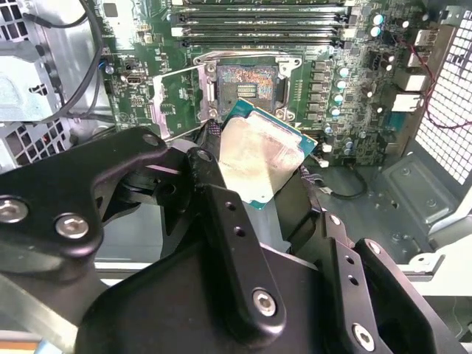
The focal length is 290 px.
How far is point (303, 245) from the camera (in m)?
0.116
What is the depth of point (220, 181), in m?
0.102
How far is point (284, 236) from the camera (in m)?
0.135
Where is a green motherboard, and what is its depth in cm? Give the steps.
Pixel: (330, 66)
Opposite edges: (105, 82), (423, 82)
Size in the image = 423 − 105 = 318 px
Real size ≈ 29.9 cm
Distance = focal length × real size ÷ size in the image = 290 × 29.9 ÷ 318 = 27.3 cm
